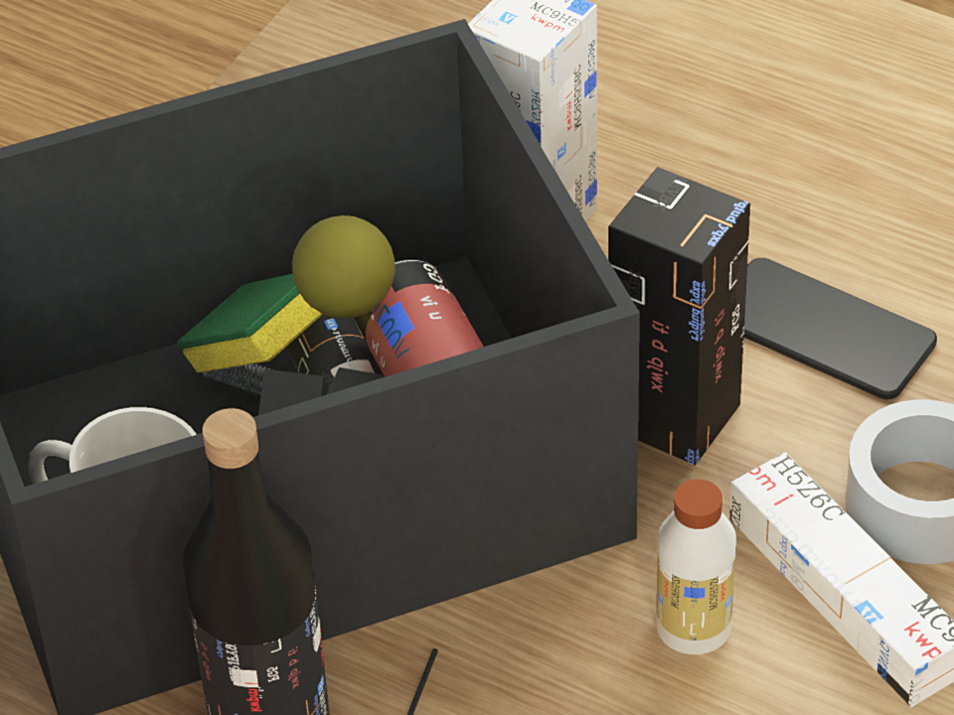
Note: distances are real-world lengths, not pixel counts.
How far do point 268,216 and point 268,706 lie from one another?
41.2cm

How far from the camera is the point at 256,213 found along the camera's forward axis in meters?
2.078

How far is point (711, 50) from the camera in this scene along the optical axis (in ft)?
7.671

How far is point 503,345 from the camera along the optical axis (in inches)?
72.07

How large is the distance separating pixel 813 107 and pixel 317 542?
621 millimetres

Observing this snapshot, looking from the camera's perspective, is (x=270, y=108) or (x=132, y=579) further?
(x=270, y=108)

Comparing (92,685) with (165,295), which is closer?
(92,685)

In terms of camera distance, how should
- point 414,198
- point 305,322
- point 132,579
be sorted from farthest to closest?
1. point 414,198
2. point 305,322
3. point 132,579

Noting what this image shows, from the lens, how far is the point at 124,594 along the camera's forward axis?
1.850m

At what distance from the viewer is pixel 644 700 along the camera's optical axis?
1916 millimetres

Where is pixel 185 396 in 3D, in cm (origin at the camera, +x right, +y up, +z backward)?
(-20.5, -2.8, -210.3)

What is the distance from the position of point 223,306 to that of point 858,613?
48.8cm

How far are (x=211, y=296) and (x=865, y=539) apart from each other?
0.499 metres

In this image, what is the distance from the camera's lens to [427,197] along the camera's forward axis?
213.0 centimetres

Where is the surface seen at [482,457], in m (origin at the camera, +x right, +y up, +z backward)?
(0.003, -0.063, -1.887)

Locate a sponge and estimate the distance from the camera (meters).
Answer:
(248, 326), 1.969 meters

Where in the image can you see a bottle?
(251, 588)

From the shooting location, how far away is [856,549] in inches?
76.52

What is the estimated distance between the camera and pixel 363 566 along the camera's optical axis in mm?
1919
